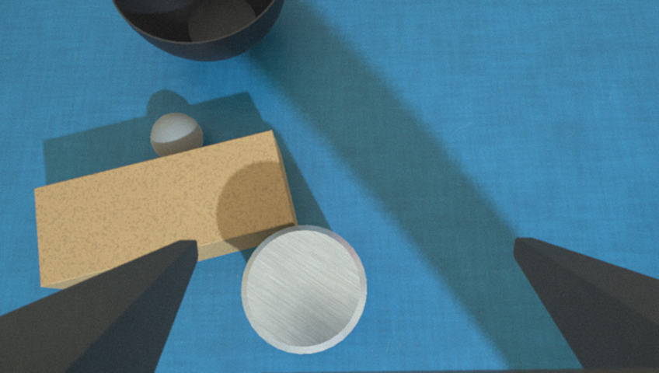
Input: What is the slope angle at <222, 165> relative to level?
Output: About 0 deg.
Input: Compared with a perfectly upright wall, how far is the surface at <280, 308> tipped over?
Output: About 90 deg.
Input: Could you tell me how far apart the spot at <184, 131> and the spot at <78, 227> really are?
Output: About 0.11 m.
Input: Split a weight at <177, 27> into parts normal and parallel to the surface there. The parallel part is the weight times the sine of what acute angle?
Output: About 45 deg.
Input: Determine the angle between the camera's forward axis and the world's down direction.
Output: About 16 deg.
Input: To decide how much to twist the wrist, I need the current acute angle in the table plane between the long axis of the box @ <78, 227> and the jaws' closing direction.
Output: About 14 deg.
